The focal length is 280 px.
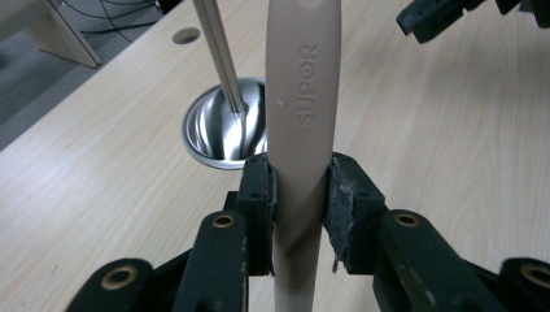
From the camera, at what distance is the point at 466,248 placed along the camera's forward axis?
0.243 metres

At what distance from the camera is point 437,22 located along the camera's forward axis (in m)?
0.283

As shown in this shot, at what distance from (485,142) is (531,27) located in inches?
9.90

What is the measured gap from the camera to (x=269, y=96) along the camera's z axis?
3.46 inches

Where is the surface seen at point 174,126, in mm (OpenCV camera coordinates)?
(-129, -38, 362)

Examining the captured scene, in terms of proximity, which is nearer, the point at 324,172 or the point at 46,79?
the point at 324,172

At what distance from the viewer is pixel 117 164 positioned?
0.333 metres

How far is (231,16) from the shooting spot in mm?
515

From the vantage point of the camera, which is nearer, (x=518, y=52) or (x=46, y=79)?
(x=518, y=52)

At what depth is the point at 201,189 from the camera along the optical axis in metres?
0.303

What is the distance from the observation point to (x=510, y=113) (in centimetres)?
32.5

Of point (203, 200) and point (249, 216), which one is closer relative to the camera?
point (249, 216)

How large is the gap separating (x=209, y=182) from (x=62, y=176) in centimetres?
18.2

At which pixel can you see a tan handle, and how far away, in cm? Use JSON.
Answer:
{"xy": [302, 98], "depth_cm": 8.4}

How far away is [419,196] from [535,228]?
0.314 feet

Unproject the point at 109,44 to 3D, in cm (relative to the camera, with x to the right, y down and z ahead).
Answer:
(-100.3, -67.4, 169.3)

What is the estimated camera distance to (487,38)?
0.409m

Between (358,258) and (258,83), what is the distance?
1.085ft
